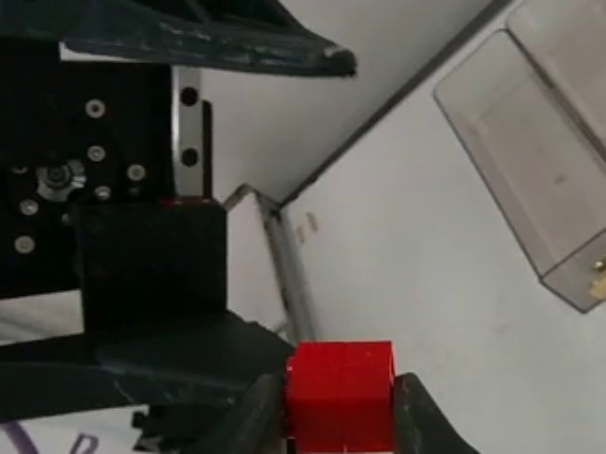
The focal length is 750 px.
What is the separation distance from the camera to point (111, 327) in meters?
0.25

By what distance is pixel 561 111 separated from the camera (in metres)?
0.60

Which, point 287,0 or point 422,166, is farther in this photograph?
point 287,0

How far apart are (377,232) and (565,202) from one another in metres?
0.19

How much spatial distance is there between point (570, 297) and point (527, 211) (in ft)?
0.36

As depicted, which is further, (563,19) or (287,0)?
(287,0)

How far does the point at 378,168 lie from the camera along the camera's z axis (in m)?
0.73

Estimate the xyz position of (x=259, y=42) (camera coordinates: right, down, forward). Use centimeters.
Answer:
(-1.0, -4.3, 18.4)

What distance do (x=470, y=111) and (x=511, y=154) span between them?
0.245 feet

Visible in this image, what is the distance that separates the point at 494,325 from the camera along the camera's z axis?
0.56 m

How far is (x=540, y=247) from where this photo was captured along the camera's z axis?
559 millimetres

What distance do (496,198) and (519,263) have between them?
2.56 inches

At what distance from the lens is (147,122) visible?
25.3 cm

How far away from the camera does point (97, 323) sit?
25.4 cm

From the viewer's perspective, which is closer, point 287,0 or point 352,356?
point 352,356

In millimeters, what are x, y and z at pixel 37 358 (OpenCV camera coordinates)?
(-78, 39, 227)

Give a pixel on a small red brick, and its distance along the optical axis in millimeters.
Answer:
[339,396], 140 millimeters

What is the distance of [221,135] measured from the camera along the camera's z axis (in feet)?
2.76
